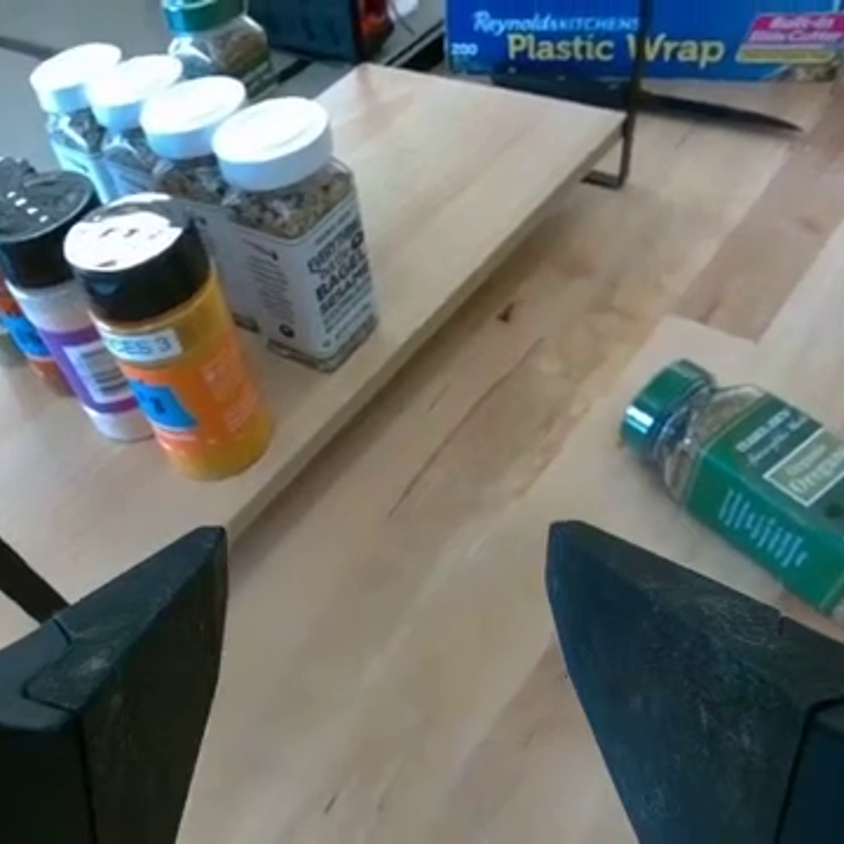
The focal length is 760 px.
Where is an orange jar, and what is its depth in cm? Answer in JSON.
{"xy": [134, 254], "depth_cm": 24.1}
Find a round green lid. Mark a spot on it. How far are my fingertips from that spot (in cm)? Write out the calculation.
Where the fingertips would meet: at (380, 560), depth ≈ 11.0 cm
Round green lid: at (683, 376), depth ≈ 30.9 cm
Ahead = object depth − fingertip depth = 30.9 − 11.0 = 19.9 cm
Right of the fingertips ≈ 14.3 cm
Down from the fingertips ≈ -4.0 cm
Straight-line distance = √(ahead² + right² + down²) = √(19.9² + 14.3² + (-4.0)²) = 24.8 cm
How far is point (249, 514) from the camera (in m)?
0.311
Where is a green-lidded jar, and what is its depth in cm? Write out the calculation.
Position in the image: (812, 505)
Opposite edges: (738, 548), (820, 425)
Span in pixels = √((820 − 738)² + (548 − 425)²) = 148 px
Physical span ≈ 5.4 cm
Distance from the camera = focal length × physical span ÷ span in pixels = 760 × 5.4 ÷ 148 = 27.7 cm
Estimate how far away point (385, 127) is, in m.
0.471
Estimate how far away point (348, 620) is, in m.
0.313
